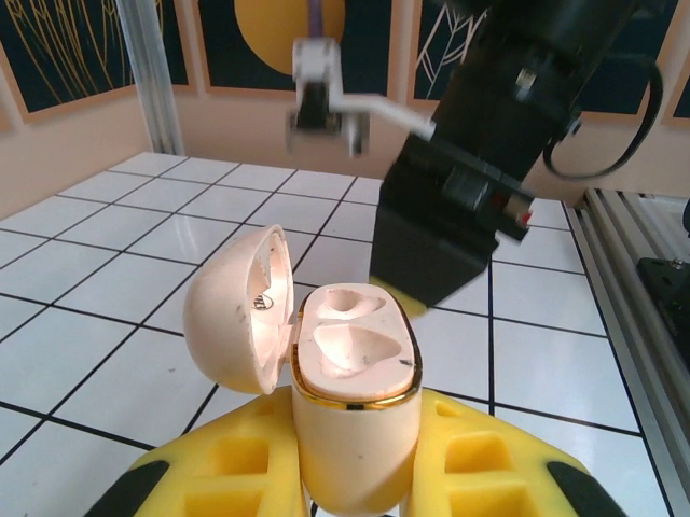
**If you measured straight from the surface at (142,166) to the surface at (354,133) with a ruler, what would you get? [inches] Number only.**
23.7

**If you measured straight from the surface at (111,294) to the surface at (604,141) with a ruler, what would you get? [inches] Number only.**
26.2

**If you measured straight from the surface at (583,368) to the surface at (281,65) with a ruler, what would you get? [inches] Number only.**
23.7

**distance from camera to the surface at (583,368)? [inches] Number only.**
13.3

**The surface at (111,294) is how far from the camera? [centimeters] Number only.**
41.2

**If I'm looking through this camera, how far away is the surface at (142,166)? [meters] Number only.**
0.704

